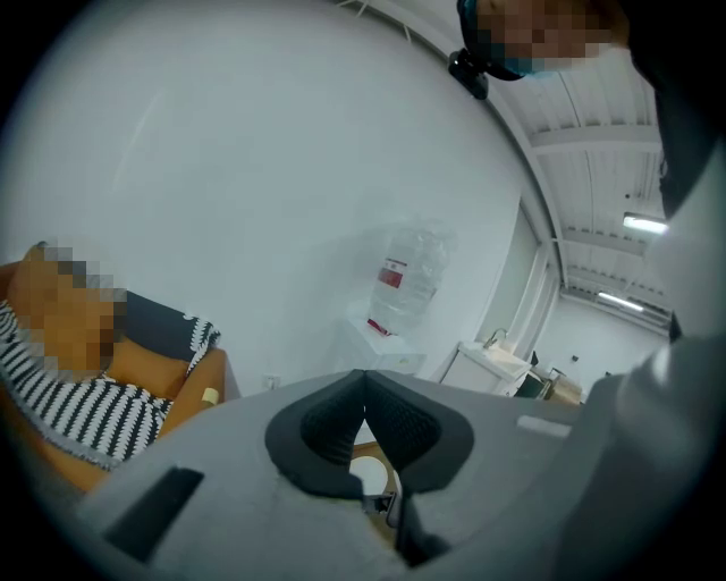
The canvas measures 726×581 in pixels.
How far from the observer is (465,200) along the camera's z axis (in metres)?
0.962

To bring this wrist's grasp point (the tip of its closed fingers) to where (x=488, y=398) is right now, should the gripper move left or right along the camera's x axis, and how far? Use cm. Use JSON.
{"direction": "right", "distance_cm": 5.3}

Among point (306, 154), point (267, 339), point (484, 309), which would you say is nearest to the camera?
point (306, 154)

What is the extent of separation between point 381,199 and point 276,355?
90.7cm

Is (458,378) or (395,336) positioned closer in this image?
(395,336)

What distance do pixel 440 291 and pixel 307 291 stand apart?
799 millimetres

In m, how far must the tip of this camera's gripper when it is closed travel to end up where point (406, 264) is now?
0.562

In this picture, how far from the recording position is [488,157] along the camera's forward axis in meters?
0.971

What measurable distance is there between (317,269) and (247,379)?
67.8 cm

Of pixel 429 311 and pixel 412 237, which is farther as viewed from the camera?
pixel 429 311

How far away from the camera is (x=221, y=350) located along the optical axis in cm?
63.5

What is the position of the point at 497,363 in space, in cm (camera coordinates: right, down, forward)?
(101.7, 58.3, 105.8)

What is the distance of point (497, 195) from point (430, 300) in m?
1.224

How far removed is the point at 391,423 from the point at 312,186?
0.774m

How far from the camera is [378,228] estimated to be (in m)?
0.785

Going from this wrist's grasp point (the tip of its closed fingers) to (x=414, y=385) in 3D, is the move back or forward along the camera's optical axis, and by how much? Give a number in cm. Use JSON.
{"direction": "back", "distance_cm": 2.2}

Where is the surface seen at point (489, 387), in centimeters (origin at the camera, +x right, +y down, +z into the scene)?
(92.9, 74.3, 100.4)

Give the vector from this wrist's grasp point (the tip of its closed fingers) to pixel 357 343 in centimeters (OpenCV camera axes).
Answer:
(-3.5, 17.6, 57.8)

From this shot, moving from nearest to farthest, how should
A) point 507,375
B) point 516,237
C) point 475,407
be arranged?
point 475,407, point 507,375, point 516,237

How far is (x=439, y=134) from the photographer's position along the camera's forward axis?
775mm

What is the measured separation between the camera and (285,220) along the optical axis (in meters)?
0.629

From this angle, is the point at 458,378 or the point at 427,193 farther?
the point at 458,378

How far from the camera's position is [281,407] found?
65 mm

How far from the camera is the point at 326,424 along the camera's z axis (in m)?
0.072

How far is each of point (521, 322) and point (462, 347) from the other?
2.030 m

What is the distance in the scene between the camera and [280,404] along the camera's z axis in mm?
68

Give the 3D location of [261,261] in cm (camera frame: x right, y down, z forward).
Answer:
(-41.8, -10.7, 63.2)
